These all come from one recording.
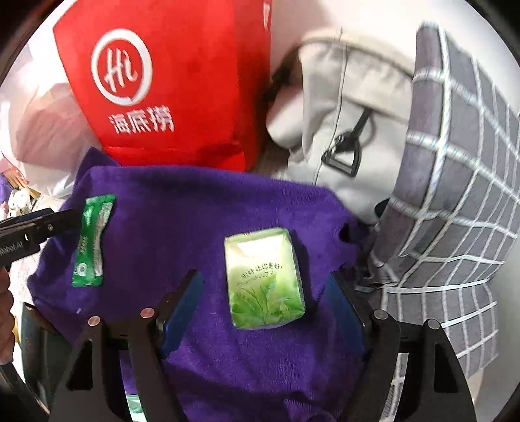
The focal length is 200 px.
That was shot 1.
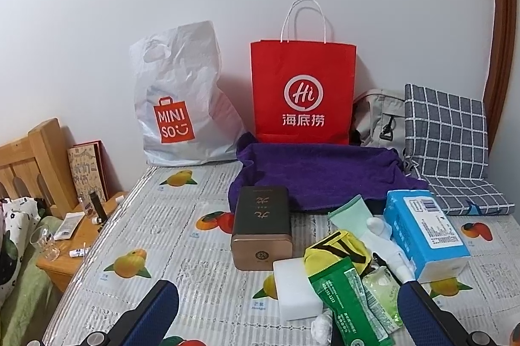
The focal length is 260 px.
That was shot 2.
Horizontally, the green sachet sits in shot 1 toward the left.
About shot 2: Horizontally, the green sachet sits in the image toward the right.
